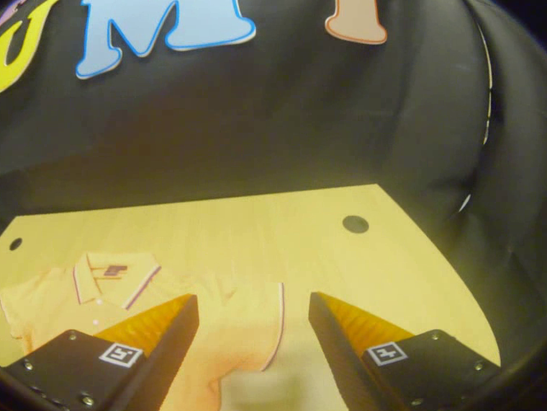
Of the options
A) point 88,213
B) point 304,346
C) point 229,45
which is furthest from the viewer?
point 88,213

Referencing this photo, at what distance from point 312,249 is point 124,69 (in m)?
0.52

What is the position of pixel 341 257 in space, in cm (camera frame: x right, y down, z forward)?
(11.6, 10.0, 37.0)

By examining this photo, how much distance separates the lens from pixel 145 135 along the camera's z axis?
0.39 m

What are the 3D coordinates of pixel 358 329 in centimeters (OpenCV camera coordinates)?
(4.5, 7.2, 9.8)

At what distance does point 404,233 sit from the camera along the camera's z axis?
1.355 ft

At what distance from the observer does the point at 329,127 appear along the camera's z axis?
0.46 metres

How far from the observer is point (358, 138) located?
0.49m

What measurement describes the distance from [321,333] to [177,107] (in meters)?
0.45

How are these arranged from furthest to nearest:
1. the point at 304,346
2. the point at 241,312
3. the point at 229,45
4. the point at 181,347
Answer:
the point at 229,45
the point at 241,312
the point at 304,346
the point at 181,347

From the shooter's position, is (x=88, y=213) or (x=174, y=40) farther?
(x=88, y=213)

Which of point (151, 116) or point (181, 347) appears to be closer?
point (181, 347)

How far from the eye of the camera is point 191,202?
0.51 meters

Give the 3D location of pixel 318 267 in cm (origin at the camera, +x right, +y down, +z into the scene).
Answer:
(7.4, 11.2, 35.6)

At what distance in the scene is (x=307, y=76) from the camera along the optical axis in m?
0.38

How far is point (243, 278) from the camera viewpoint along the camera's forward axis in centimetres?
33.6

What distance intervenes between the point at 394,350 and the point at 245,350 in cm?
22.8

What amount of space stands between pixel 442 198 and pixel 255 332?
1.886ft

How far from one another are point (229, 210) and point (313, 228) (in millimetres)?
182

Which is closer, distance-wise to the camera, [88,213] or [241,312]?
[241,312]

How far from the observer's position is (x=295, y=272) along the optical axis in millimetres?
347

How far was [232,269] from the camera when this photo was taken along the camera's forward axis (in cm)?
35.2

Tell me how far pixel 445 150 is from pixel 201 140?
0.58 m
